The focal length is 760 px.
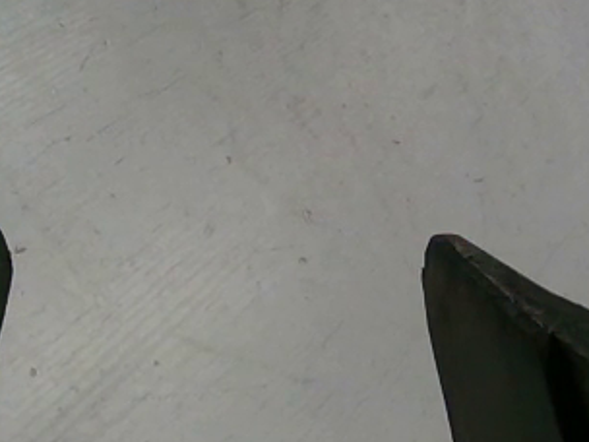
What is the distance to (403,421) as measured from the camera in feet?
1.18

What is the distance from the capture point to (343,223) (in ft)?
1.16

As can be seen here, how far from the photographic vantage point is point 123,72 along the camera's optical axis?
0.975 feet

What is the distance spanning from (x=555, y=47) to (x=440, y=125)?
112 mm

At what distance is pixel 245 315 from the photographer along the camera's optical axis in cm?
31.9

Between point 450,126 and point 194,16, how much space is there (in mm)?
151

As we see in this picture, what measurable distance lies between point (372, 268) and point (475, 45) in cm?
14.3

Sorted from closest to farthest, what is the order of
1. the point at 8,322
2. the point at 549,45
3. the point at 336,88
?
the point at 8,322 < the point at 336,88 < the point at 549,45

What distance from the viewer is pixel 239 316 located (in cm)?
31.7

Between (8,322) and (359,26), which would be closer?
(8,322)

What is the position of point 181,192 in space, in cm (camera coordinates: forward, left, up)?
(30.7, 4.6, 1.1)

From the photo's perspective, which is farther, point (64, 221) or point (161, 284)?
point (161, 284)

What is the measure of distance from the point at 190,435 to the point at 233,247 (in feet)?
0.25

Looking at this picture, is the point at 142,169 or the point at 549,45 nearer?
the point at 142,169

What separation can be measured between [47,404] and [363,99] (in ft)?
0.65

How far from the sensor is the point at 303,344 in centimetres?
33.3

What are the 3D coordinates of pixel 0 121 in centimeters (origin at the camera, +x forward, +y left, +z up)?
(26.8, 10.7, 3.6)

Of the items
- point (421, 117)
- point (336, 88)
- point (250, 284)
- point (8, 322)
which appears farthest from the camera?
point (421, 117)

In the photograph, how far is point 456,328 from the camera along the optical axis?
132mm

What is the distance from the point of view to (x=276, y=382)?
1.063 feet

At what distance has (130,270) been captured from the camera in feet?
0.96

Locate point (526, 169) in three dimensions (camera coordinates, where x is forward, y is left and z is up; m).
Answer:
(0.426, -0.126, 0.029)

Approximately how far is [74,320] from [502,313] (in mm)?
204
